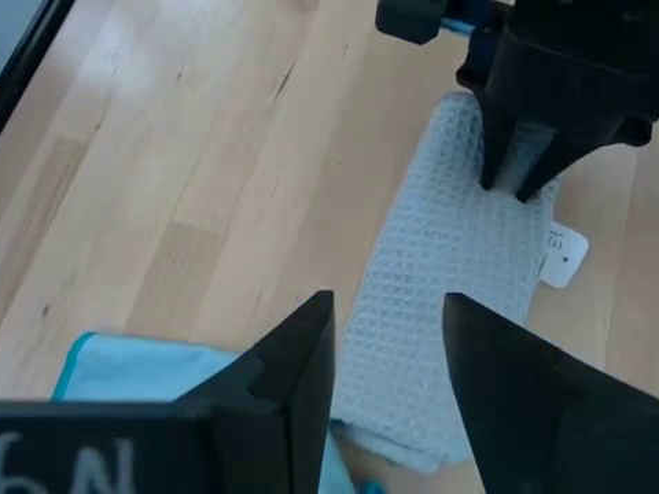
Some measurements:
What's the distance from my viewpoint to the point at (213,314) (inches)?
Answer: 11.0
In terms of distance from the camera, by what margin does the point at (276,157) exceed the point at (641,299) (inches)?
Answer: 2.6
Looking at this photo, what's the depth of the point at (588,77) (inches)?
Answer: 5.8
The point at (210,327) — depth (inches)?
Answer: 11.0
Give me the depth of the point at (73,95). (in inches)
Answer: 13.9
For this image, determine the depth of the point at (338,460). (in inches)
Answer: 8.6
